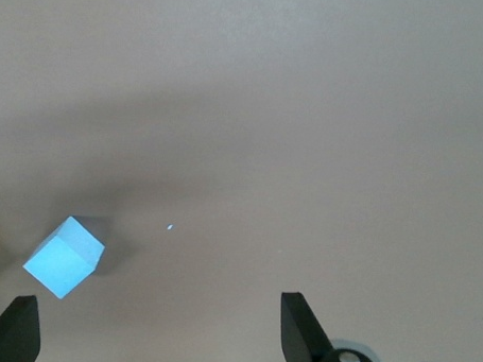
| distance from camera to the light blue foam cube @ x=68, y=256 | 0.474 meters. |
| object width the light blue foam cube @ x=68, y=256 | 0.081 meters. |
